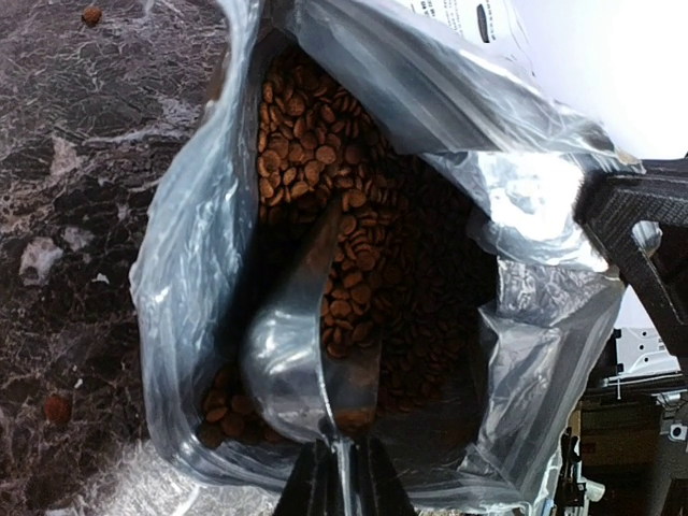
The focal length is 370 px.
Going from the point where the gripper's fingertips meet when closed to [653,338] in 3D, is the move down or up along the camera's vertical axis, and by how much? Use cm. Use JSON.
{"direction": "down", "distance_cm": 4.8}

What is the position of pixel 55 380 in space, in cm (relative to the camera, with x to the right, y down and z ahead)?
(-8.7, 3.7, 8.7)

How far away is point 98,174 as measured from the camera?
0.360ft

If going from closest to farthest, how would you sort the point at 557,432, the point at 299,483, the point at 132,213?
the point at 299,483
the point at 557,432
the point at 132,213

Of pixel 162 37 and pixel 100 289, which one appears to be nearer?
pixel 100 289

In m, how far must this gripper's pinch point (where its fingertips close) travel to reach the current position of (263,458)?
0.037

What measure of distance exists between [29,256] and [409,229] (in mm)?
142

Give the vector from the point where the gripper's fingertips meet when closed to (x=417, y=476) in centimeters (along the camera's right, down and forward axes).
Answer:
(2.7, 2.2, 1.9)

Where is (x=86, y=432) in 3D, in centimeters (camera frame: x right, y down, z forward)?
(-8.0, 5.6, 9.1)

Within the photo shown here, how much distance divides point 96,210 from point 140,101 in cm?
5.0

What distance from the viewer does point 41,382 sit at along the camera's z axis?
84 millimetres

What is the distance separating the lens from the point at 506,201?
83 mm

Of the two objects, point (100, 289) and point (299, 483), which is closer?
point (299, 483)

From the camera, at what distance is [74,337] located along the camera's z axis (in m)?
0.096

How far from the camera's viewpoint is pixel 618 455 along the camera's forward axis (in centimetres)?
310.3

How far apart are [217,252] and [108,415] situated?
6.9 cm

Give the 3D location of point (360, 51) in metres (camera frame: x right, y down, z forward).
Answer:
(0.005, -0.040, 0.064)

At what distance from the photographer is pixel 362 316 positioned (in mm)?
146

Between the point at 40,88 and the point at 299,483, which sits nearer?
the point at 299,483

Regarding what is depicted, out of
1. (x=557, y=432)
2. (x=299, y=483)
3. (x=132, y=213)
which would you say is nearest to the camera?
(x=299, y=483)

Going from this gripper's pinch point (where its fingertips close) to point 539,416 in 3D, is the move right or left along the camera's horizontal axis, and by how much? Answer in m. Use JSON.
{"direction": "right", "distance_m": 0.066}

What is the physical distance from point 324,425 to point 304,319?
2.9 cm

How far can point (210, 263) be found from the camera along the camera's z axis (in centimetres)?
9.2

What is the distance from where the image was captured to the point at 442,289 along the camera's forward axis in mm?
161

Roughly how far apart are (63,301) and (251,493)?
0.106 metres

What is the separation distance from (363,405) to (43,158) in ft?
0.456

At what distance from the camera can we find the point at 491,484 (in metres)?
0.101
